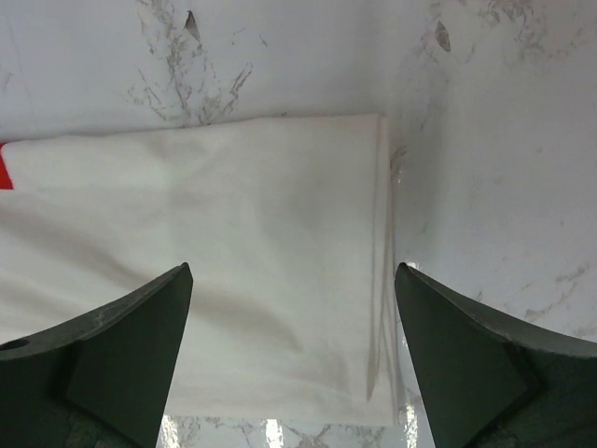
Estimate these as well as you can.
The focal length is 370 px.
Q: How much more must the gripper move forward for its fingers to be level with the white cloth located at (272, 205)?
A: 6.2 centimetres more.
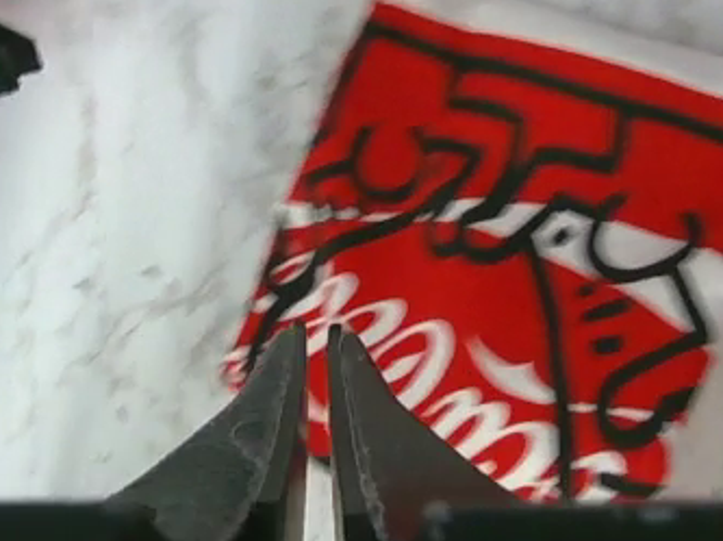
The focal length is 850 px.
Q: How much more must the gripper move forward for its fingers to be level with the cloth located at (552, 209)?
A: 13.1 centimetres more.
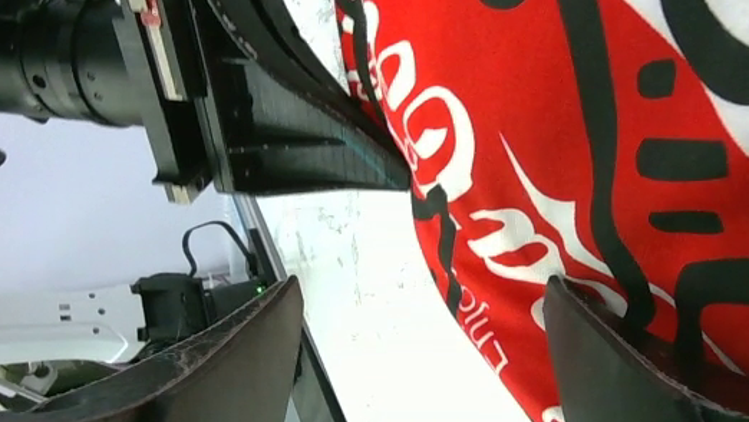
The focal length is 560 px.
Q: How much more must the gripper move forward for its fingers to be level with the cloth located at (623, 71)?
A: 1.7 centimetres more.
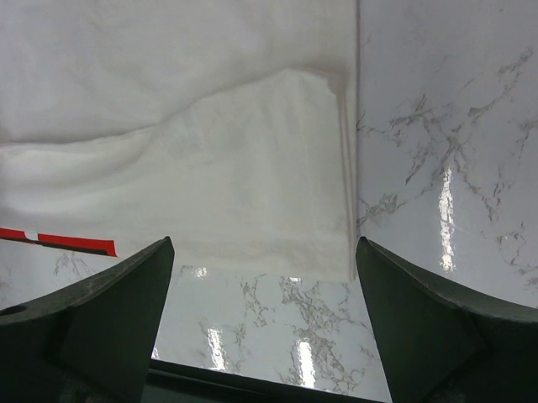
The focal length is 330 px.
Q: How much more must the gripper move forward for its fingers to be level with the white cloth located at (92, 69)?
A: 19.1 centimetres more.
